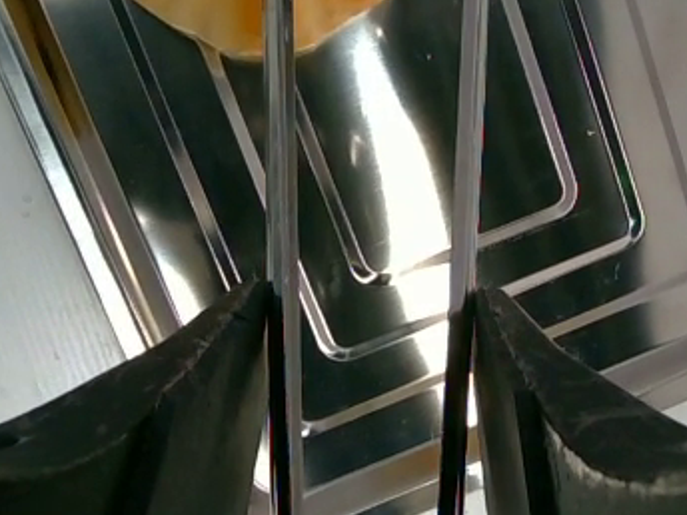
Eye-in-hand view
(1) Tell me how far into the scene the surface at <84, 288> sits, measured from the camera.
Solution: 11.2 inches
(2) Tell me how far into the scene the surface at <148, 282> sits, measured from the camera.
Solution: 11.2 inches
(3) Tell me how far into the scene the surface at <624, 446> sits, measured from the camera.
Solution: 2.9 inches
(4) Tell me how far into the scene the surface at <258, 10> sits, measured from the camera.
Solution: 9.1 inches
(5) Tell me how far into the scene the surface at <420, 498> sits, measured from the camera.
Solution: 11.9 inches
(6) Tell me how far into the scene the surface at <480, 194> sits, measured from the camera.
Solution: 11.3 inches
